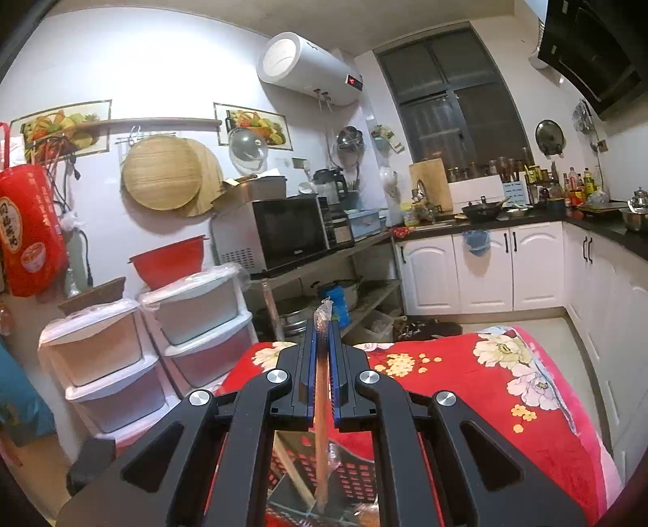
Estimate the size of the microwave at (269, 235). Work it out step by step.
Actual size ≈ 51.1 cm
Edges: (215, 249), (323, 223)
Apparent size = √((323 − 215)² + (249 − 223)²) = 111 px
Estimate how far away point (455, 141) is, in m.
1.84
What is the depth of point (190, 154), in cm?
95.9
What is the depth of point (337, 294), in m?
1.16
